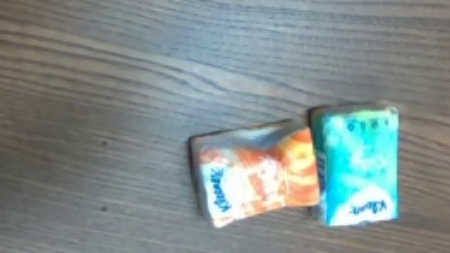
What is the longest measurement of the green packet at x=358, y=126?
7.6 cm

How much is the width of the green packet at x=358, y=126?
5.1 cm

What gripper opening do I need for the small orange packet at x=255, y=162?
7.5 cm

